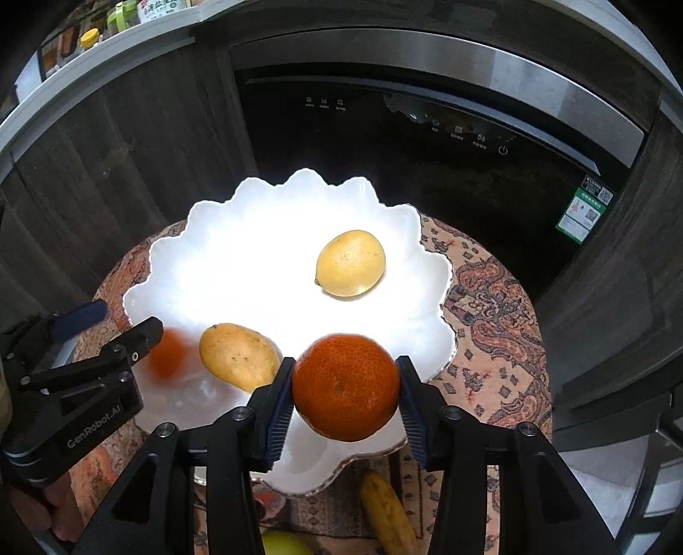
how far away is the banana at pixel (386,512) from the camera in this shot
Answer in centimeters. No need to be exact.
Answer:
Its depth is about 13 cm.
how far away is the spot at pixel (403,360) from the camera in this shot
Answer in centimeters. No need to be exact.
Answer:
Its depth is about 11 cm.
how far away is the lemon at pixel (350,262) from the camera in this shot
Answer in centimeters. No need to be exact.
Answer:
Its depth is about 21 cm.
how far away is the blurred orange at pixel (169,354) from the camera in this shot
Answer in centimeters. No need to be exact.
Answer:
Its depth is about 19 cm.
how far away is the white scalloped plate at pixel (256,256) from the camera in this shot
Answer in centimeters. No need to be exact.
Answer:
Its depth is about 27 cm.
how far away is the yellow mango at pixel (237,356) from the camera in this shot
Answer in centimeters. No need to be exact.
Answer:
Its depth is about 18 cm.
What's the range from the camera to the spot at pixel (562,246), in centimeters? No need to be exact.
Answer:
Around 25 cm.
